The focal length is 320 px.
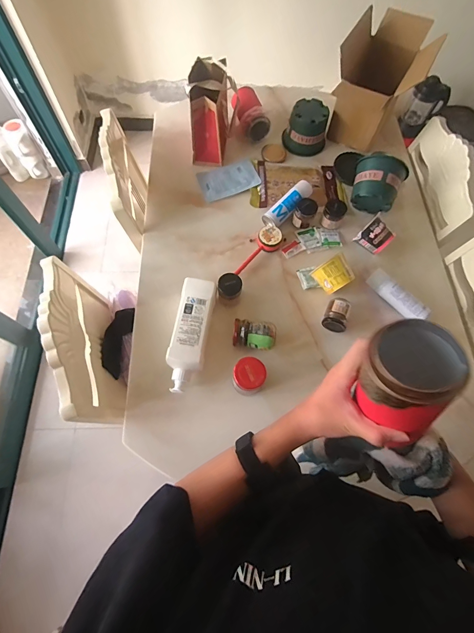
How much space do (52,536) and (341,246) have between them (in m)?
1.415

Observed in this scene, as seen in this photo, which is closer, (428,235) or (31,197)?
(428,235)

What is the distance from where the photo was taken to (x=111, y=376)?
31.62 inches

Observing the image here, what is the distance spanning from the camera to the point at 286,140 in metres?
1.033

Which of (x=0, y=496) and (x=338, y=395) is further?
(x=0, y=496)

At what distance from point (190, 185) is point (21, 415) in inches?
46.58

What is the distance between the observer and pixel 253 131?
99.8 centimetres

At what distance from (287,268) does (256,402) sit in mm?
366

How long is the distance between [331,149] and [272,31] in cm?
122.4

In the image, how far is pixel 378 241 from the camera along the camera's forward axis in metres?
0.845

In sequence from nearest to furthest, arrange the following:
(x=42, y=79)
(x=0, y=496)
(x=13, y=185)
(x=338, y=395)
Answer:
(x=338, y=395), (x=0, y=496), (x=42, y=79), (x=13, y=185)

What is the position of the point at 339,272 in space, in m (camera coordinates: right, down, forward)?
(0.249, -0.107, 0.775)

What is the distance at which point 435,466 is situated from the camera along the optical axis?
1.202 feet

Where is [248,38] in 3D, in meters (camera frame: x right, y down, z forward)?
(0.062, -1.537, 1.749)

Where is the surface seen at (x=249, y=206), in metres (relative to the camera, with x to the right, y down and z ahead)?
(0.035, -0.312, 0.907)

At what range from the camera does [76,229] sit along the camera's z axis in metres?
1.736

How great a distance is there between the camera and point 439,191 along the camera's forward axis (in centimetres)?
94.8

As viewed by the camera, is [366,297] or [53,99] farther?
[53,99]

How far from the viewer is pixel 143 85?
6.081ft

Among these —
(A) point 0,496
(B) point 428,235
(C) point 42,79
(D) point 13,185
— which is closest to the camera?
(B) point 428,235

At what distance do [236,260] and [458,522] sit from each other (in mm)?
662

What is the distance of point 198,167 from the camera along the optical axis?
96.2 cm

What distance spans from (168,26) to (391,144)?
1393mm
